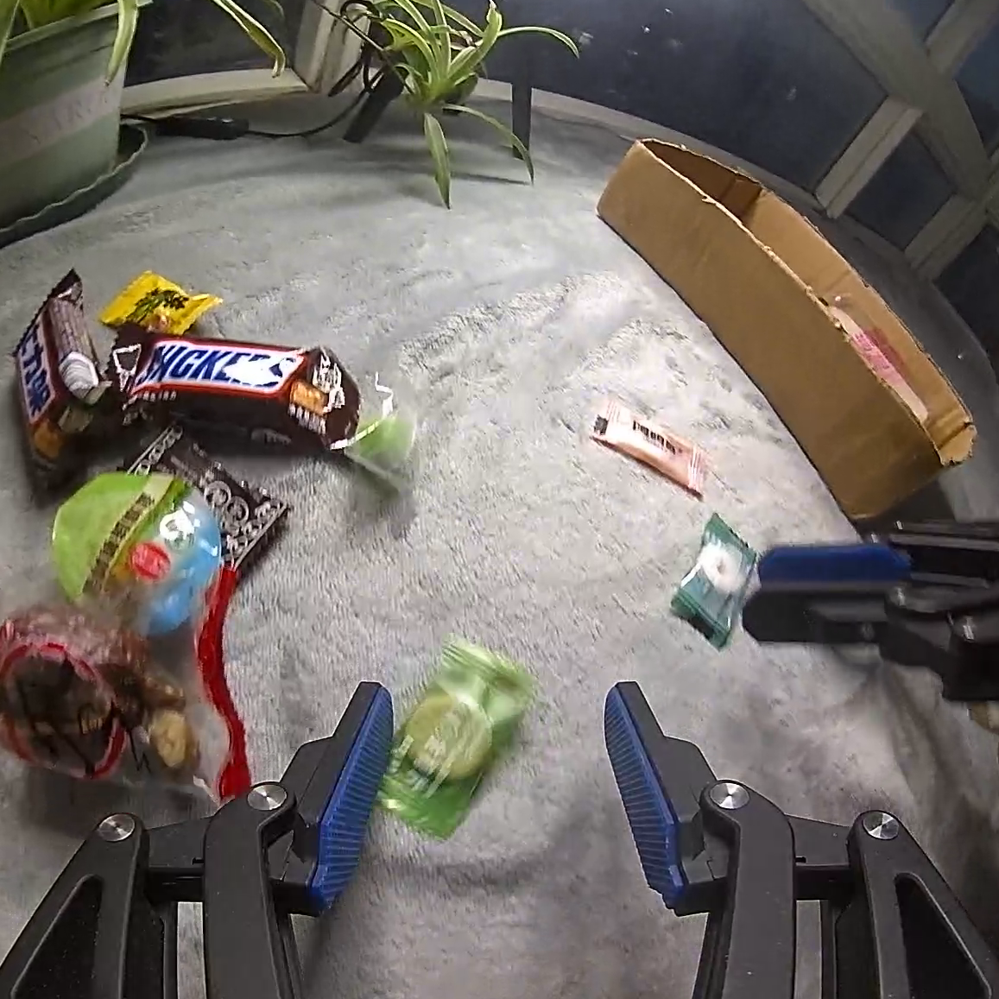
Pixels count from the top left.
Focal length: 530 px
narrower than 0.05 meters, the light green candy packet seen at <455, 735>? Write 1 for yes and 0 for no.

1

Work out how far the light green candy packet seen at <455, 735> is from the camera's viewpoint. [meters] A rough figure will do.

0.12

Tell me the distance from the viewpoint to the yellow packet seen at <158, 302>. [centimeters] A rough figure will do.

14

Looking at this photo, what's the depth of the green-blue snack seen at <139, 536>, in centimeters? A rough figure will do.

10

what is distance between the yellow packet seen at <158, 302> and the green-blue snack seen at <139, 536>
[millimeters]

100

